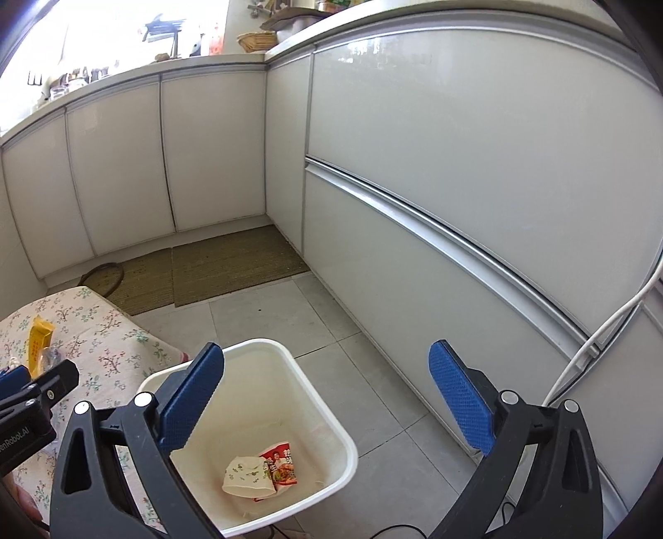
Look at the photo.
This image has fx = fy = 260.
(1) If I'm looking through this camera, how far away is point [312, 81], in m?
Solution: 0.505 meters, roughly.
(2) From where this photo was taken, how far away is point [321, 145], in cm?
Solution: Roughly 55.8 centimeters from the viewpoint.
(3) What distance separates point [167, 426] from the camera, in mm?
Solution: Approximately 55 millimeters.
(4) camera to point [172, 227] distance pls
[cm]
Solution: I'd estimate 89.9 centimeters.
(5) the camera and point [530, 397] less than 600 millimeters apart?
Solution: Yep
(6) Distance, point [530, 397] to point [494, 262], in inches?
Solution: Somewhere around 7.8 inches.
